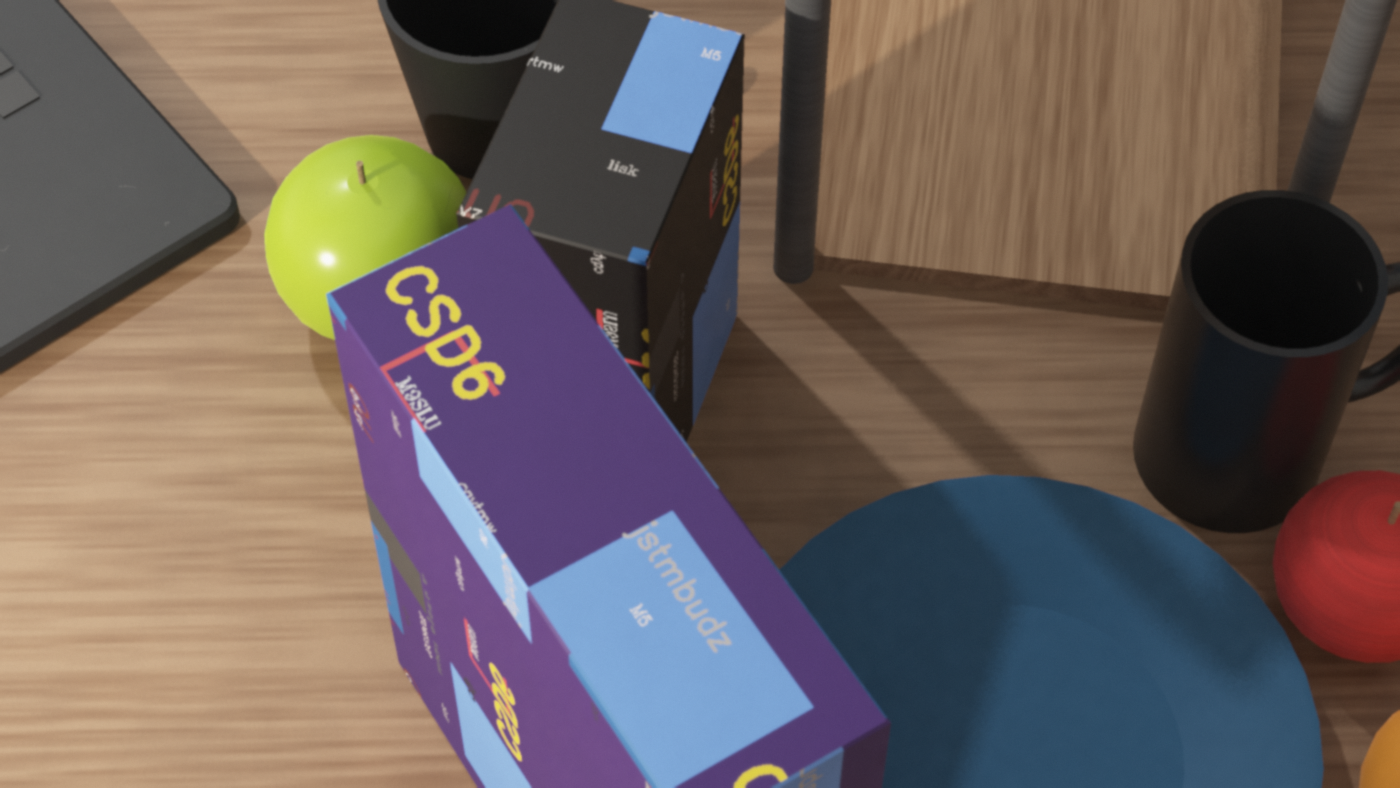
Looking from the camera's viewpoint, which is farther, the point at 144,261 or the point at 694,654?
the point at 144,261

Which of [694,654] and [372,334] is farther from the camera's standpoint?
[372,334]

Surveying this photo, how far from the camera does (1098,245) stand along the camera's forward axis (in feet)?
3.19

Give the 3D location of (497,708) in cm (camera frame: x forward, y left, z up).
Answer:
(76.9, 5.8, -9.1)

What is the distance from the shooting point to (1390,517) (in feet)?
2.79

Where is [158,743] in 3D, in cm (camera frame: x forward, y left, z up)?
(87.4, 17.7, -11.4)

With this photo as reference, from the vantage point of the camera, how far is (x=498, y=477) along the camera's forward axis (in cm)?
68.0

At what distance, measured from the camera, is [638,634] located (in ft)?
2.15

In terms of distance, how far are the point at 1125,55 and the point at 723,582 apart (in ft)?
1.41

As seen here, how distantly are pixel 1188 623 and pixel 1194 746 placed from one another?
0.04 meters

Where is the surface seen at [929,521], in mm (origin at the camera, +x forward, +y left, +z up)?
(903, -78, -43)

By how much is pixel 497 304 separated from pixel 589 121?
0.13m

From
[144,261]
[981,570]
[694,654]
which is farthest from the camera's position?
[144,261]

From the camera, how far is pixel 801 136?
2.965 ft

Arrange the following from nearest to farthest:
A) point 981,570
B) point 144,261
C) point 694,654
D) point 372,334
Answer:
point 694,654, point 372,334, point 981,570, point 144,261

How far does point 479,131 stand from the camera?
0.97 m

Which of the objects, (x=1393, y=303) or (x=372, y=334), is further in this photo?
(x=1393, y=303)

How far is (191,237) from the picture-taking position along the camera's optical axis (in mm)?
973

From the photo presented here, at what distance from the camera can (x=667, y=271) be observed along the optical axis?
821mm

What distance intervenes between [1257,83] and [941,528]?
0.24 meters

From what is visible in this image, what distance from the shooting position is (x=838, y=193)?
3.236 ft

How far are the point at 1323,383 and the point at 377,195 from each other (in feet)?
1.05

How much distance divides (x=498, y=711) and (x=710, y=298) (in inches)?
7.62
